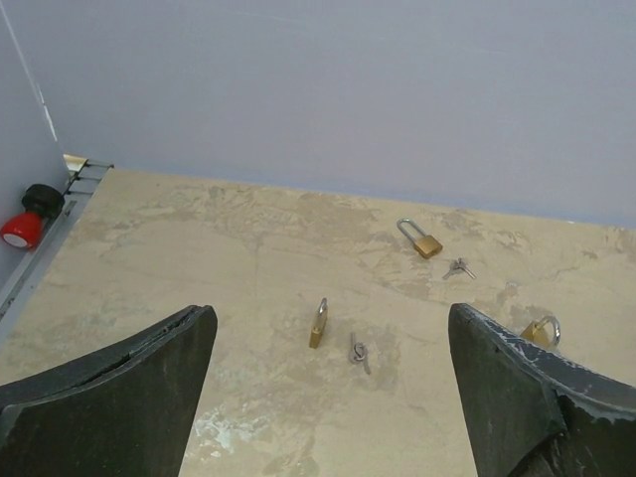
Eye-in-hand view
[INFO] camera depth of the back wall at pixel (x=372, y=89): 523 mm
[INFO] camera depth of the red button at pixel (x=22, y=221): 527 mm
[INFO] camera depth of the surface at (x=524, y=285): 545 mm
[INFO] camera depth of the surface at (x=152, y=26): 489 mm
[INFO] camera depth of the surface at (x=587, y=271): 573 mm
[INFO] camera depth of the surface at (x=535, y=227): 629 mm
